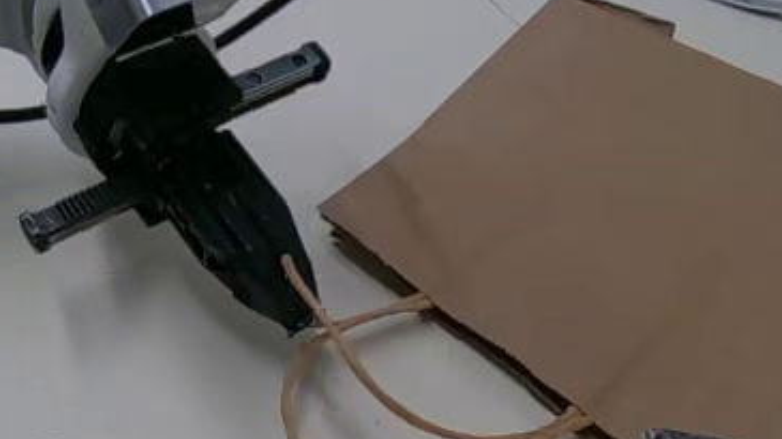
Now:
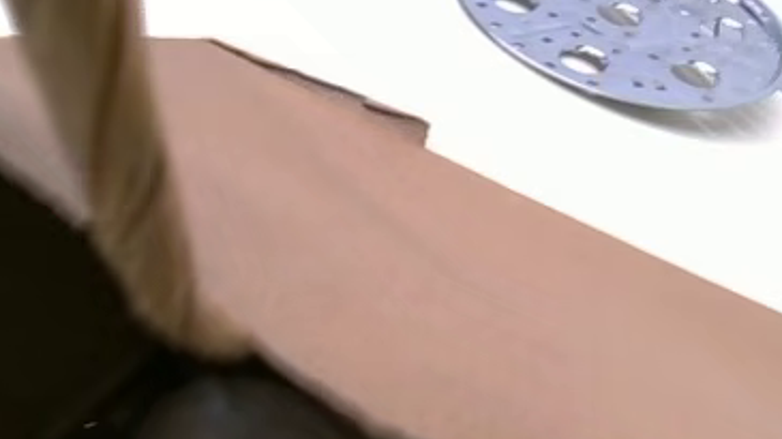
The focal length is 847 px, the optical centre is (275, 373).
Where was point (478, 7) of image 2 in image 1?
out of view
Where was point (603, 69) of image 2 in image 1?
out of view
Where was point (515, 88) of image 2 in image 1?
[713, 23]
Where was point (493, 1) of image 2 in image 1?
out of view
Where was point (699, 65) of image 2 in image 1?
out of view
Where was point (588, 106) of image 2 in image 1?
out of view
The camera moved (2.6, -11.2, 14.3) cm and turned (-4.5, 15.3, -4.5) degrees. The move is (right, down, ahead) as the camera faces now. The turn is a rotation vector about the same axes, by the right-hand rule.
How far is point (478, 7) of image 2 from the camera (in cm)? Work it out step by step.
Same point in image 1: out of view, so can't triangulate
Depth by eye ≈ 54.9 cm
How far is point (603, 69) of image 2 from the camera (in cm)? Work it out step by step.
Same point in image 1: out of view, so can't triangulate
Depth by eye ≈ 53.3 cm
